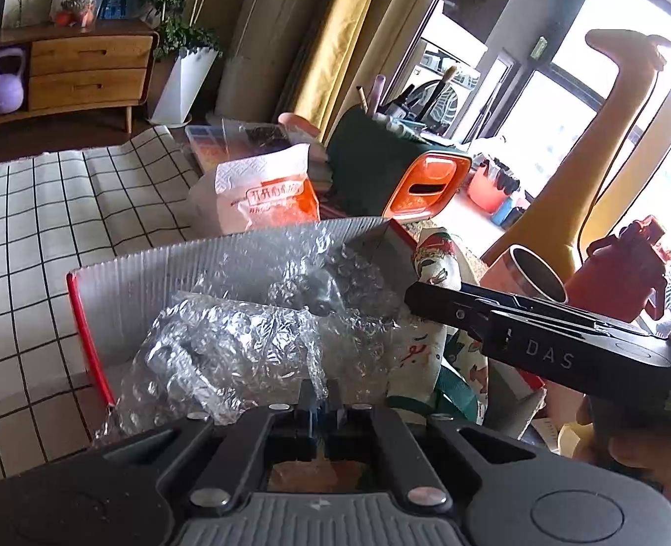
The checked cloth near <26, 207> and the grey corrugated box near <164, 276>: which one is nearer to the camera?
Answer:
grey corrugated box
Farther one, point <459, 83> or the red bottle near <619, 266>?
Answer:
point <459, 83>
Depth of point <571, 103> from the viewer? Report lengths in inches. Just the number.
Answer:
83.3
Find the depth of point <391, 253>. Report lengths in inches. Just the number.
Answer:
13.7
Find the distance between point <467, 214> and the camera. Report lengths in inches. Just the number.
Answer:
92.3
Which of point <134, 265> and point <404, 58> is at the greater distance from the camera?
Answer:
point <404, 58>
